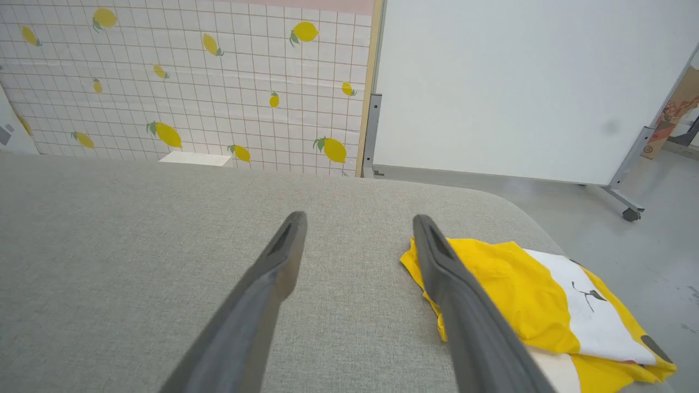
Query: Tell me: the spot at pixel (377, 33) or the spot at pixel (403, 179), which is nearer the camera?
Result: the spot at pixel (377, 33)
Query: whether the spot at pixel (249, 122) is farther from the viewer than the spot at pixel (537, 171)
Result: no
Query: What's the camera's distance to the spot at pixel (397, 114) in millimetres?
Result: 1061 millimeters
